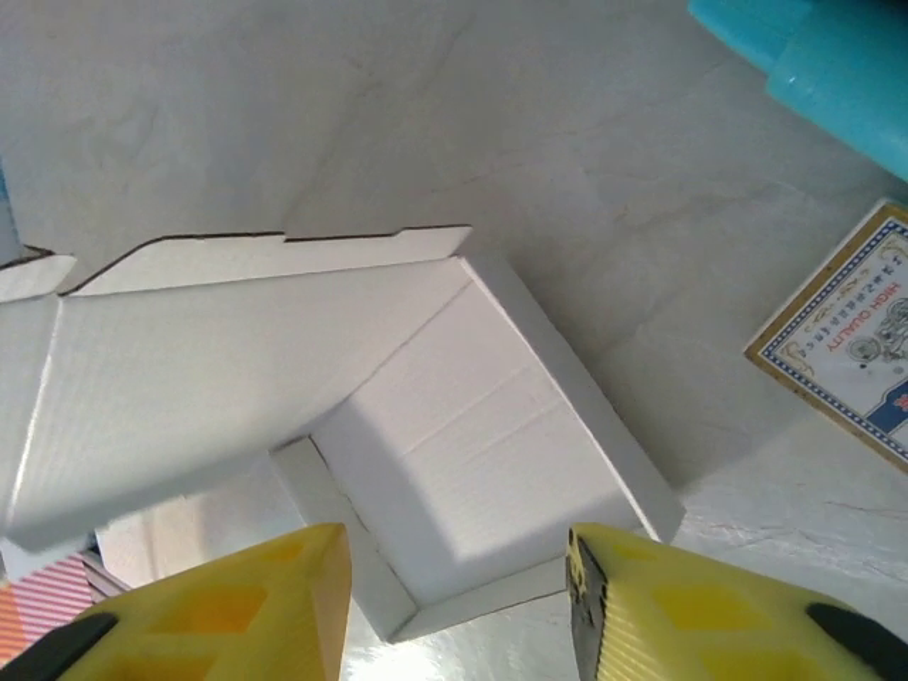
1. If I'm the end effector, what's the offset to the teal bottle at pixel 815,57 from my fingertips in cm?
right 9.4; up 7.6; forward 9.5
2. Which of the two, the slanting lid at pixel 214,355 or the small patterned packet at pixel 851,355, is closer to the fingers of the gripper?
slanting lid
3. Find: distance between gripper tips and the tray at pixel 475,433. Give it in cm. Leave out the unit.
18.7
